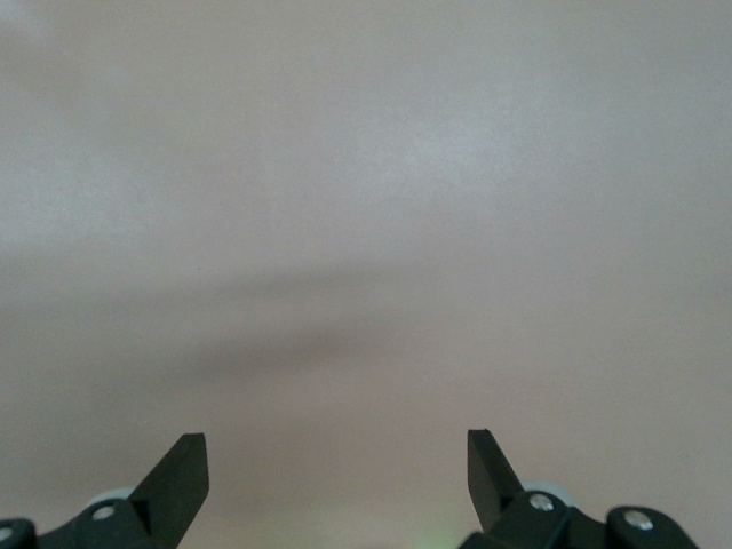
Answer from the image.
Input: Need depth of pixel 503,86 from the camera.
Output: 57.5 cm
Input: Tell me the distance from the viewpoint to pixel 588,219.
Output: 60.1 cm
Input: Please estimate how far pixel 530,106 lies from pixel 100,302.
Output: 65.7 cm
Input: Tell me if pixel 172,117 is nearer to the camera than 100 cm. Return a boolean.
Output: True
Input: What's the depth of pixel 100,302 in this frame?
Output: 63.5 cm
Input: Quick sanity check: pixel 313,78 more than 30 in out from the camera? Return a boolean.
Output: False
